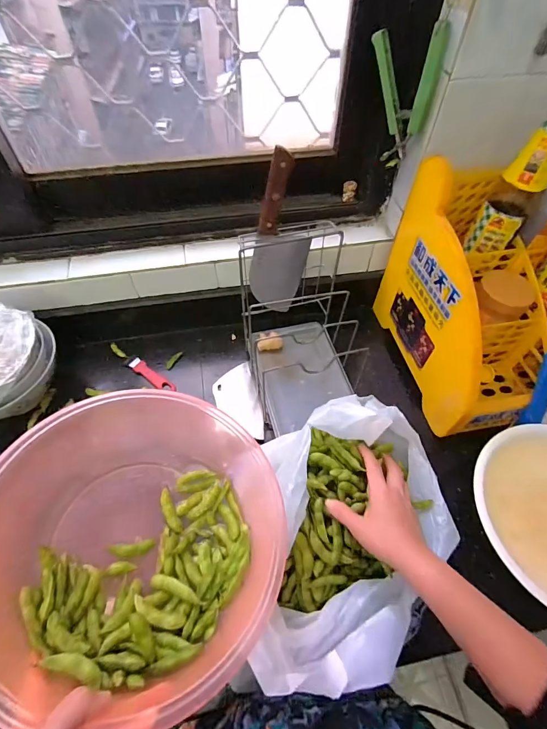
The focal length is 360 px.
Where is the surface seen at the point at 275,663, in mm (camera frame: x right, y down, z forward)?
(2, 273, 345)

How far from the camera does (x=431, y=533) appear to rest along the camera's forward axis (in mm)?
464

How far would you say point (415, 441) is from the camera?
519 millimetres

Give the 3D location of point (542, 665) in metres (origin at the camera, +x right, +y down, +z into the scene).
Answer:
(0.217, 0.242, 0.302)

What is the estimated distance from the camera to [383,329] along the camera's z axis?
768 millimetres

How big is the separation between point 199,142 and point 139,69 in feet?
0.456

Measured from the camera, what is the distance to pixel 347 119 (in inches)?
23.54

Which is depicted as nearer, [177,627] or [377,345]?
[177,627]

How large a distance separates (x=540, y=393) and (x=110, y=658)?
0.638 metres

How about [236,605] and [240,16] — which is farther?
[240,16]

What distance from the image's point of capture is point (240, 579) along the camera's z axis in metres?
0.369

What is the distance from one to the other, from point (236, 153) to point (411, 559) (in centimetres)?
72.1

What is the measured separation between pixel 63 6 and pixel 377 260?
636 mm

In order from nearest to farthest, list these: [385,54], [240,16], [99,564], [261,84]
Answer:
[99,564] < [385,54] < [240,16] < [261,84]

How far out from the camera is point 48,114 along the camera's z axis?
0.576 metres

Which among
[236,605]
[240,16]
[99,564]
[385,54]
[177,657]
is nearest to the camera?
[177,657]

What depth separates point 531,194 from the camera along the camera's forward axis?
0.534 m

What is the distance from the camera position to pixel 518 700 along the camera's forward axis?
0.295 meters

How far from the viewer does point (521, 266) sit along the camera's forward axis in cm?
59.1

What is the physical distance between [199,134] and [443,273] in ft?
1.660

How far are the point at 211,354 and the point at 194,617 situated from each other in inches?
18.26

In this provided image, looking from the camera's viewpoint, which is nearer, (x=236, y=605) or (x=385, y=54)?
(x=236, y=605)

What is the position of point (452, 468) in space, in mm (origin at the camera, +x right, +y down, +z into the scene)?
(302, 174, 617)
